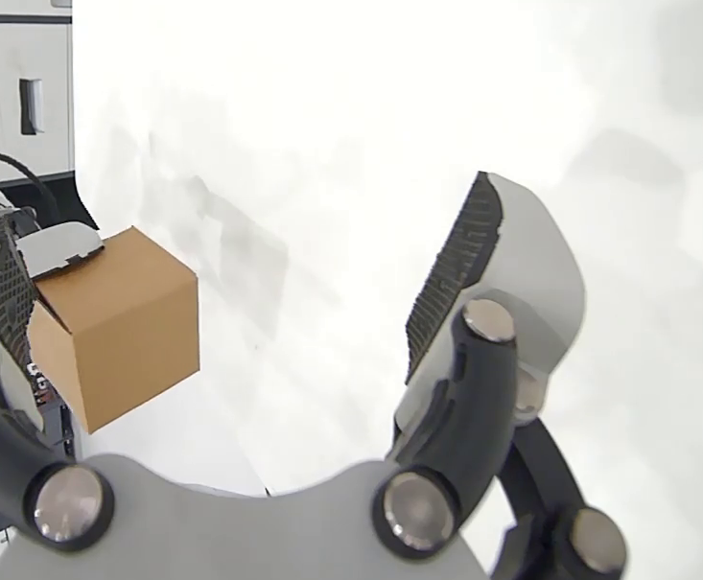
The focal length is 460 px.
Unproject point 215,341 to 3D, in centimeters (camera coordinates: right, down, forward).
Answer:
(-13.3, 5.1, 44.2)

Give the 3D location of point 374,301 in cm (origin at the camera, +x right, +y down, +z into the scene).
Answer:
(1.1, 0.6, 28.2)

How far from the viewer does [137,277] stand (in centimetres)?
26.3

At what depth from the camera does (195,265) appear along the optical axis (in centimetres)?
42.7

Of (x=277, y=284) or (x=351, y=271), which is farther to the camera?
(x=277, y=284)

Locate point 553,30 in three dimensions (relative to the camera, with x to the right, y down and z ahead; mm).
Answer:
(77, -96, 169)

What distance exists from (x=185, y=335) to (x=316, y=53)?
0.191 meters

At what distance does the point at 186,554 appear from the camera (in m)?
0.057

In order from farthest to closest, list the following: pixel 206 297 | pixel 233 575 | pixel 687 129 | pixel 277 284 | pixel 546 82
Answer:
pixel 206 297
pixel 277 284
pixel 546 82
pixel 687 129
pixel 233 575

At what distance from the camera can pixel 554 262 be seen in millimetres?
92

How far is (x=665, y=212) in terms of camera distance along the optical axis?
0.171 meters

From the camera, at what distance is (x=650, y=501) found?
21.1 centimetres

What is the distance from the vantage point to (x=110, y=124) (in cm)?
47.9

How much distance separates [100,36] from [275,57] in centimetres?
32.6

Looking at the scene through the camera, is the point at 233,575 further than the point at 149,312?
No

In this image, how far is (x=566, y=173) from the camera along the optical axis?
0.187 metres

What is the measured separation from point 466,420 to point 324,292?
24.0 centimetres

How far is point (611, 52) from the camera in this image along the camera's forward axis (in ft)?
0.528

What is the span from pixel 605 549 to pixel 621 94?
148 mm

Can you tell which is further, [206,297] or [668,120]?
[206,297]

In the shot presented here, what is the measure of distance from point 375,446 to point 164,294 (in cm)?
16.5

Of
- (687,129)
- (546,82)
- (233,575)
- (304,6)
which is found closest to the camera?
(233,575)

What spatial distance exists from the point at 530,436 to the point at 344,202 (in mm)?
198
